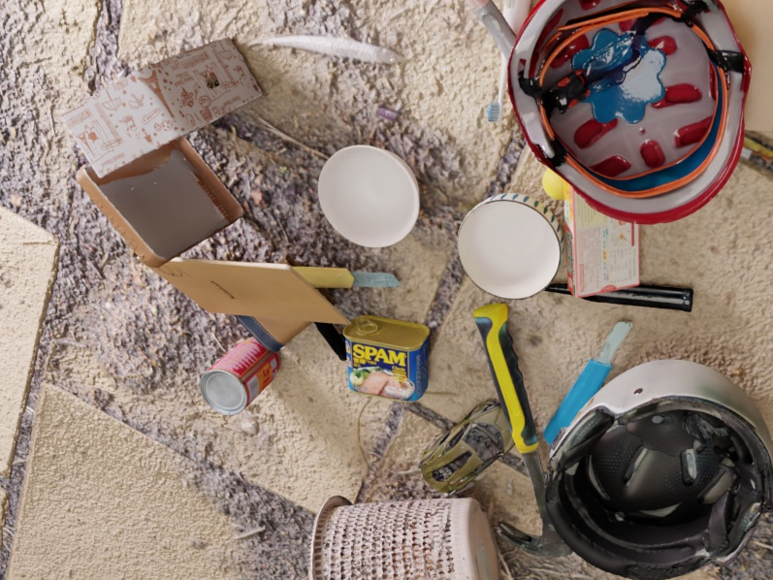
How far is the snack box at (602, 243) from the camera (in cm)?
94.6
